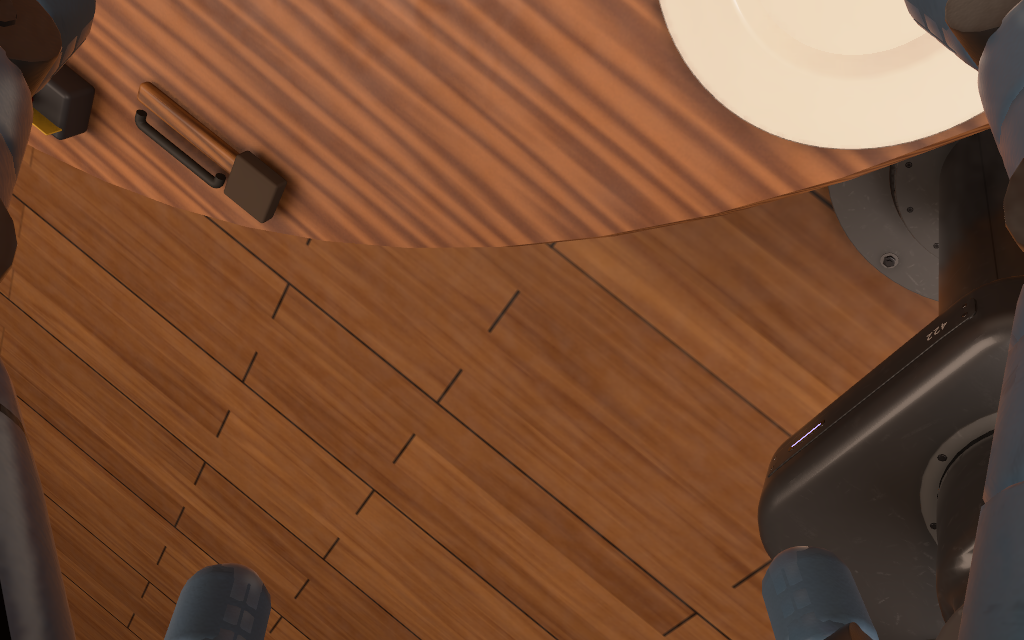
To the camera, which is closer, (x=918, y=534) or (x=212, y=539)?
(x=918, y=534)

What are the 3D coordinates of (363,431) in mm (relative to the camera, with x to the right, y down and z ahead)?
(-369, 277, 2065)

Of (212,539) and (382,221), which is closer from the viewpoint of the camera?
(382,221)

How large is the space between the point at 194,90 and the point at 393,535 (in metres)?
1.623

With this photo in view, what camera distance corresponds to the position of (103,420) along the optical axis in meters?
2.531

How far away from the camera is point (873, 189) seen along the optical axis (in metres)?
1.263

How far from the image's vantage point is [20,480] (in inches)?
2.14

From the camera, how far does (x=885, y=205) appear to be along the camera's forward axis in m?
1.267

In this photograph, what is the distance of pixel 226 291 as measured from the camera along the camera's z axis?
80.18 inches

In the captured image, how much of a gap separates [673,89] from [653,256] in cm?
92.8

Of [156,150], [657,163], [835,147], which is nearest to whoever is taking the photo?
[835,147]

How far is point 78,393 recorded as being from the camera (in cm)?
252.0

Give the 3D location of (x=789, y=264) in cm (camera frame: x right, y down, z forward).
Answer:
(47.3, -9.5, 141.9)

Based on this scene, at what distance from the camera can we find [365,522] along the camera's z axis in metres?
2.230

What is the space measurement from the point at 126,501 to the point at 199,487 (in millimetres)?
392

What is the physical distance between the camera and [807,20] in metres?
0.541

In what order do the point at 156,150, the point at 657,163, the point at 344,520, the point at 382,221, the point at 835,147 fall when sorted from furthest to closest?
the point at 344,520, the point at 156,150, the point at 382,221, the point at 657,163, the point at 835,147

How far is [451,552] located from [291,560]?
60.1cm

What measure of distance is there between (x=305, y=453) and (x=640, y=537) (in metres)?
0.913

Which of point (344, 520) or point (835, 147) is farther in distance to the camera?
point (344, 520)

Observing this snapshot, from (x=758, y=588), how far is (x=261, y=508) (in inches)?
54.99

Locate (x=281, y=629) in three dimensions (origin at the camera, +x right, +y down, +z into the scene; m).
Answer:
(-0.738, 0.991, 2.665)

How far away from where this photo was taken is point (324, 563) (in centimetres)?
239.7
